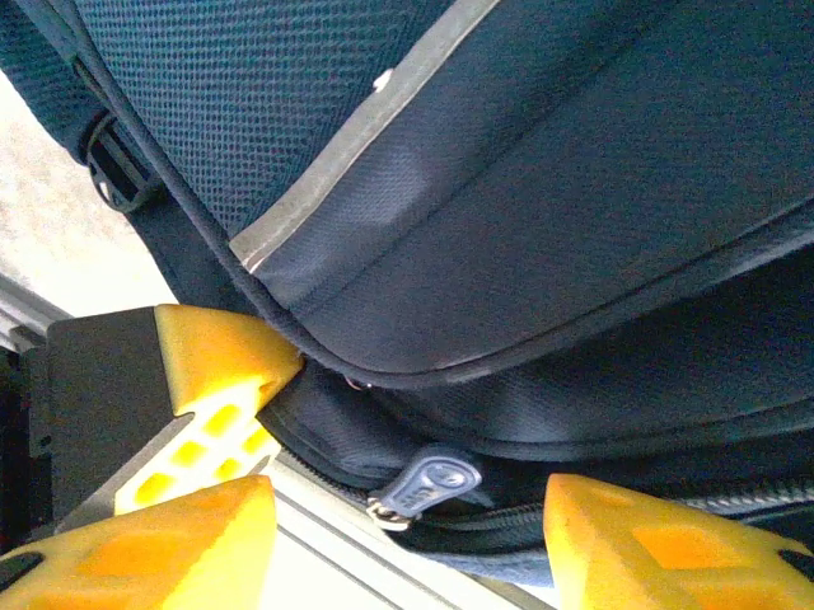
Is the bag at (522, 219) left or right of the gripper, and by how much? In mm, please.
right by 17
What's the along-axis gap between the gripper tips and the bag? In mm, please.
7
For the gripper to line up with the bag, what vertical move in the tool frame is needed? In mm, please.
up by 51
How far do the arm's fingertips sit from the zipper slider? In mm, please.
13
